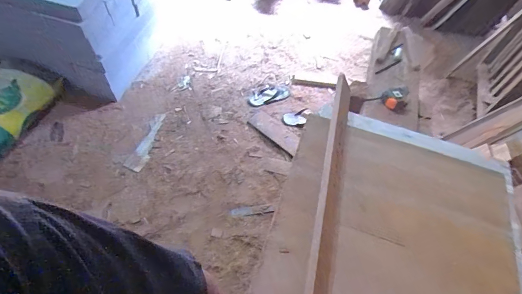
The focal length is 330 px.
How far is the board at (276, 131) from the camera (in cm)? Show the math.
Edges: (252, 115), (297, 149)
Physical span ≈ 32.7 cm
Span in pixels = √((297 - 252)² + (149 - 115)²) = 56 px
Distance = focal length × physical span / span in pixels = 330 × 32.7 / 56 = 192.7 cm
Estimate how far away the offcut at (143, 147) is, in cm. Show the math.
Edges: (165, 114), (127, 168)
Physical span ≈ 35.1 cm
Span in pixels = √((165 - 127)² + (168 - 114)²) = 66 px
Distance = focal length × physical span / span in pixels = 330 × 35.1 / 66 = 175.5 cm
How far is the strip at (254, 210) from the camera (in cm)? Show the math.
Edges: (230, 213), (274, 208)
Physical span ≈ 21.9 cm
Span in pixels = √((274 - 230)² + (213 - 208)²) = 44 px
Distance = focal length × physical span / span in pixels = 330 × 21.9 / 44 = 164.2 cm
